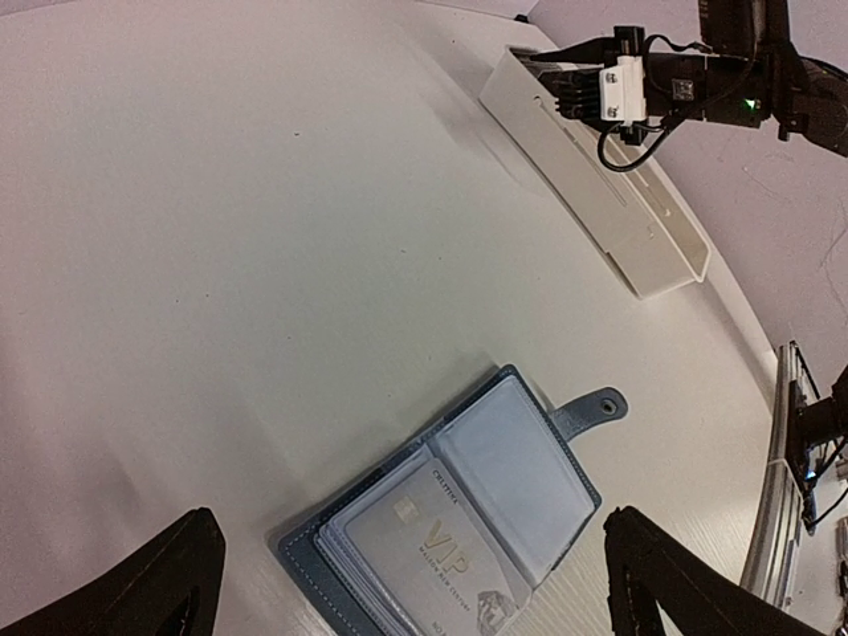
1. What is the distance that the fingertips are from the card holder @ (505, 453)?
Roughly 13.6cm
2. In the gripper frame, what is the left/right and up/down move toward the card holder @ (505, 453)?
Right 4.8cm, then down 7.1cm
